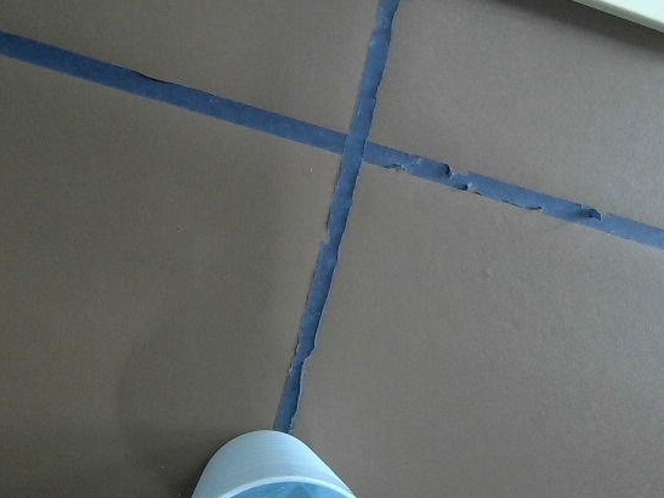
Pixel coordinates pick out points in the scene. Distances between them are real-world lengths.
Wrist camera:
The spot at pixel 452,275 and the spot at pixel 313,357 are 78 millimetres apart.
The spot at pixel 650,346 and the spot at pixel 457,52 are 182 millimetres apart.
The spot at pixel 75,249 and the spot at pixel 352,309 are 127 millimetres apart.
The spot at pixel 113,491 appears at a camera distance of 246 millimetres.
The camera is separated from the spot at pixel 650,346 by 296 millimetres.
